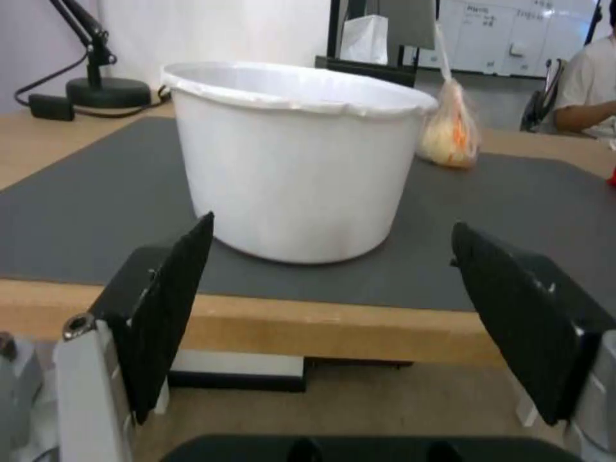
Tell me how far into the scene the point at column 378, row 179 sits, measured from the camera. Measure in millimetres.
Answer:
228 mm
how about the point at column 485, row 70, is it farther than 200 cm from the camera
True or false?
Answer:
True
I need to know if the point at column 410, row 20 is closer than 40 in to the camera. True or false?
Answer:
False
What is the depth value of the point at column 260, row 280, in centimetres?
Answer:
22.5 cm
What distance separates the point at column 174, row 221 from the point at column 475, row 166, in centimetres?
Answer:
45.6 cm
